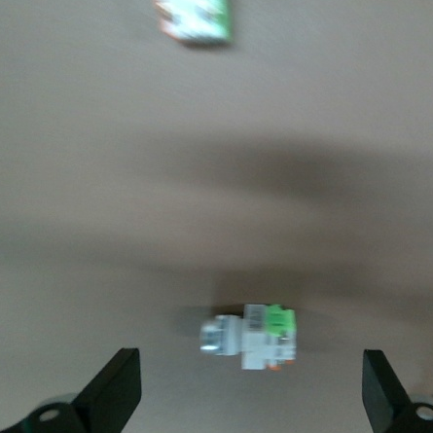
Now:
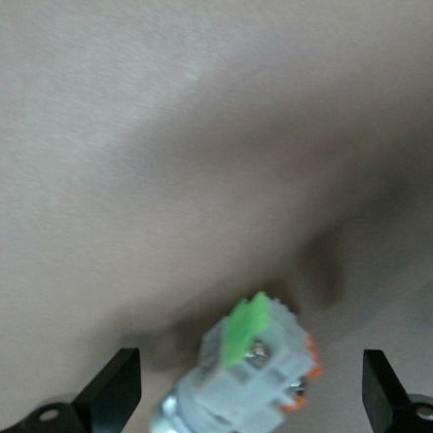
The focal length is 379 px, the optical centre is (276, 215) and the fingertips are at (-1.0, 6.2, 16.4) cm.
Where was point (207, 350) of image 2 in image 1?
[252, 315]
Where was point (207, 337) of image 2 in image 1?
[250, 307]
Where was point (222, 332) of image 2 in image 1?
[262, 311]
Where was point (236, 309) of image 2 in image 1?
[272, 306]
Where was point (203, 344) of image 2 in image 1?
[248, 309]
